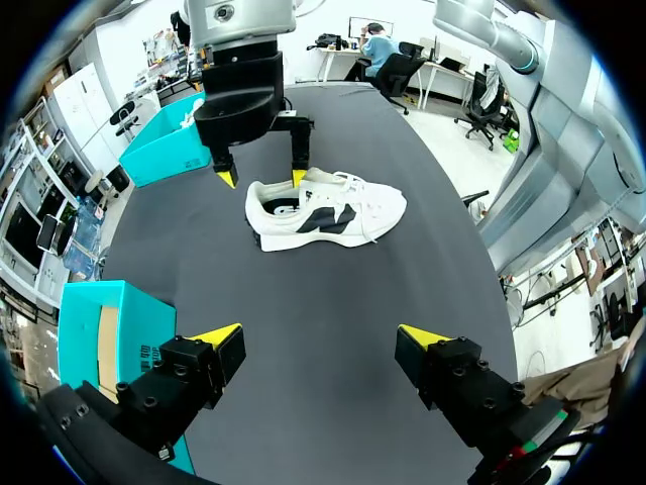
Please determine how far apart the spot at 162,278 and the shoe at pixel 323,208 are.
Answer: Approximately 35.7 cm
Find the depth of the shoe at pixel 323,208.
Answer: Approximately 32.5 cm
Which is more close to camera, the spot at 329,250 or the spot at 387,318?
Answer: The spot at 387,318
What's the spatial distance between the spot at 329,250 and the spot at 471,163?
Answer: Approximately 227.8 cm
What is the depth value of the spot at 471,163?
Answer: Approximately 173.0 cm
